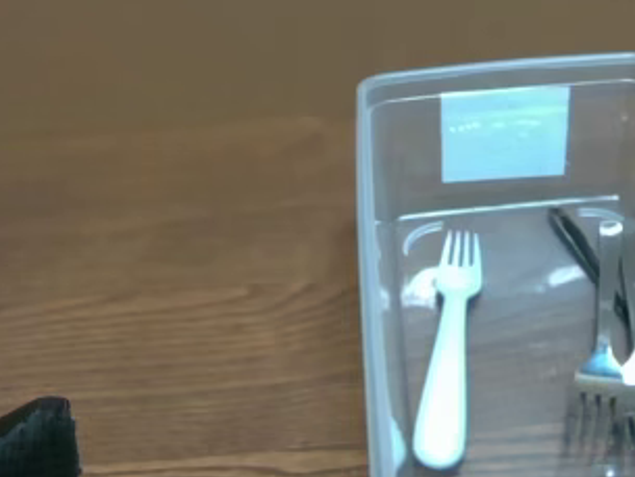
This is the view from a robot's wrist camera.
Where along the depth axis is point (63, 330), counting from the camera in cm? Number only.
40.4
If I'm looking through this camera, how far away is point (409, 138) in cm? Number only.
41.9
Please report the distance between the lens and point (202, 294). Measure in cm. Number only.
41.3
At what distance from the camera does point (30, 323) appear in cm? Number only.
41.4
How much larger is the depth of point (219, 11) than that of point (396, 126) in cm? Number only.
15.9
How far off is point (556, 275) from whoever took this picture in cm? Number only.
37.8
